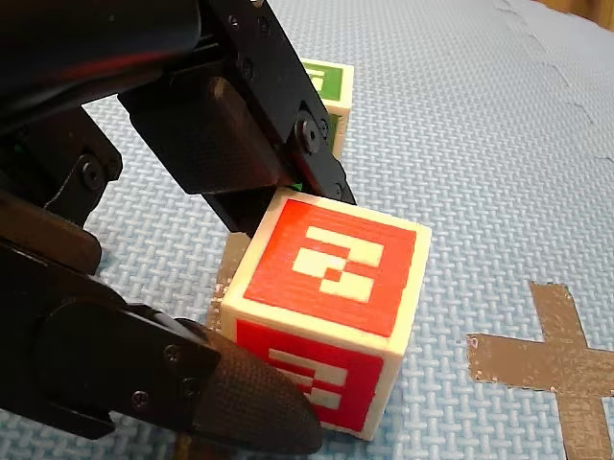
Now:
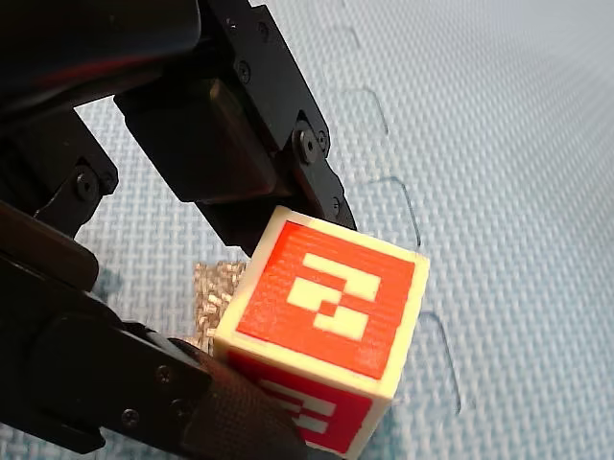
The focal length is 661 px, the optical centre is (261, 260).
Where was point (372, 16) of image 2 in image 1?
[582, 75]
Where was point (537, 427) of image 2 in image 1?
out of view
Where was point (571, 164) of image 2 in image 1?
out of view
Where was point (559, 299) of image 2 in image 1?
out of view
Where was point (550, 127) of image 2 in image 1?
out of view
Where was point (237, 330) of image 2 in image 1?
moved
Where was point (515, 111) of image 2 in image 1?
out of view
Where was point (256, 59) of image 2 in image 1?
moved
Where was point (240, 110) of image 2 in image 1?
moved
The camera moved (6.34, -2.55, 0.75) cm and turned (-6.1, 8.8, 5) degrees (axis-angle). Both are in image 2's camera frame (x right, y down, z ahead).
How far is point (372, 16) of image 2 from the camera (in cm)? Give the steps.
Same point in image 1: (582, 75)
Lens distortion: too large to triangulate
Depth ≈ 30.9 cm
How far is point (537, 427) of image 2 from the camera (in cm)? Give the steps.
Same point in image 1: out of view, so can't triangulate
Depth ≈ 15.1 cm
